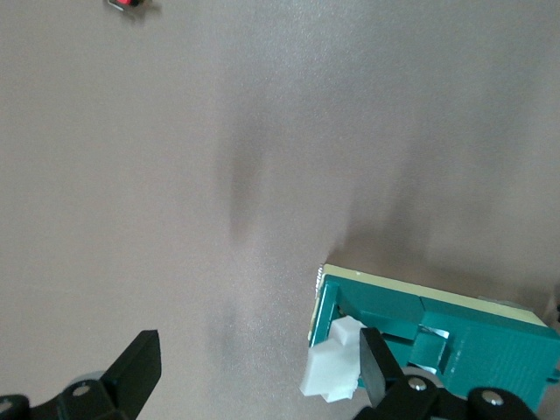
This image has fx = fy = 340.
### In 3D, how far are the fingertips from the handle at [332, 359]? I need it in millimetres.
The handle at [332, 359] sits 36 millimetres from the gripper's fingertips.

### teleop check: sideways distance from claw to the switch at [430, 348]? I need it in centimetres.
The lateral shift required before the jaws line up with the switch at [430, 348] is 8.3 centimetres to the right.

